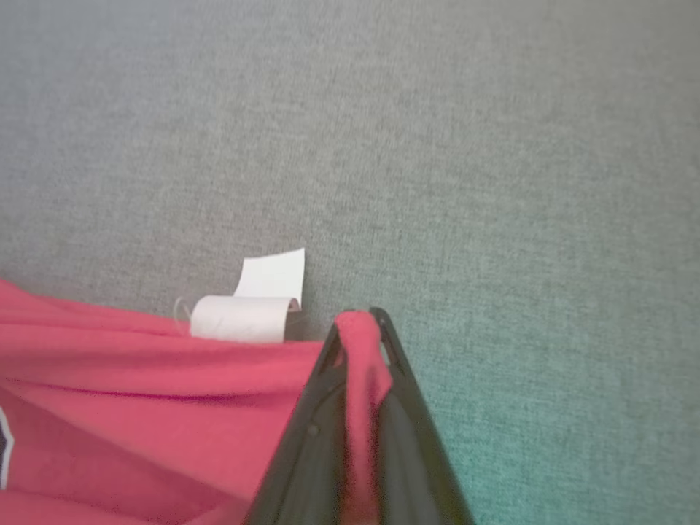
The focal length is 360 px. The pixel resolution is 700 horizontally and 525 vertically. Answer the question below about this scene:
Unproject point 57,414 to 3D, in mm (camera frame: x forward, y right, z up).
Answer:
(123, -105, -54)

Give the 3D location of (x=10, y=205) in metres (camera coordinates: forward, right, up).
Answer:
(0.171, -0.161, 0.027)

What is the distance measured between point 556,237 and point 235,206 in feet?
0.436

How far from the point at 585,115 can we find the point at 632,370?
11.4 cm

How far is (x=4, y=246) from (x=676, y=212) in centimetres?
29.3

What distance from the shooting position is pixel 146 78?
19.5 centimetres

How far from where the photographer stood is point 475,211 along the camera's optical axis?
0.488 ft

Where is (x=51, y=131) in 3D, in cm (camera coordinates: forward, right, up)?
(18.7, -15.2, 6.7)

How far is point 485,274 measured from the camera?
13.9 centimetres

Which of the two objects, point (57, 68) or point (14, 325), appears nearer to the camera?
point (14, 325)

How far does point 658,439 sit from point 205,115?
0.751ft

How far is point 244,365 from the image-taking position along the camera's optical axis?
0.120 metres

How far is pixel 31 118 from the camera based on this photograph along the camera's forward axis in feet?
0.632

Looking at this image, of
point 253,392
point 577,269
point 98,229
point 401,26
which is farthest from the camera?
point 401,26

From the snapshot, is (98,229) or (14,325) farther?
(98,229)

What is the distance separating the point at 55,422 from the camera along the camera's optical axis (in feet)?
0.423

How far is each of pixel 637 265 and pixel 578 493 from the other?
0.088m

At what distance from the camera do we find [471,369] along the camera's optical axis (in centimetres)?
12.7

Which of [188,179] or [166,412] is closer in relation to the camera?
[166,412]

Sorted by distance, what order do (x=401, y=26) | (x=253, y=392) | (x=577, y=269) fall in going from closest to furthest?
(x=253, y=392)
(x=577, y=269)
(x=401, y=26)

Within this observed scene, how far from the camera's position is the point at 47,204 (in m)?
0.168

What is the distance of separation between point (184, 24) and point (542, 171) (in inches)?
8.21

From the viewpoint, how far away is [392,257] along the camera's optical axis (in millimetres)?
143
